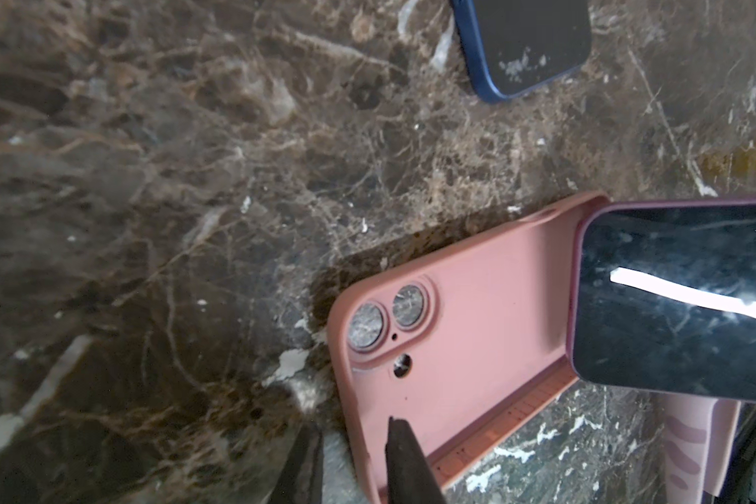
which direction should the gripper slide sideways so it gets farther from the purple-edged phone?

left

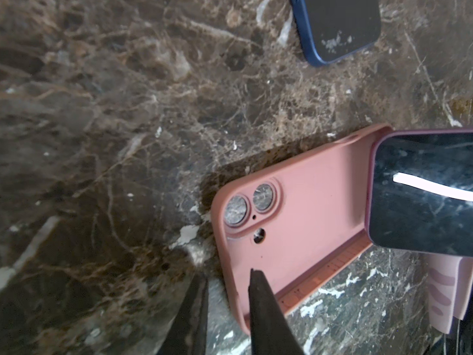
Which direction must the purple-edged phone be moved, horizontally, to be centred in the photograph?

left

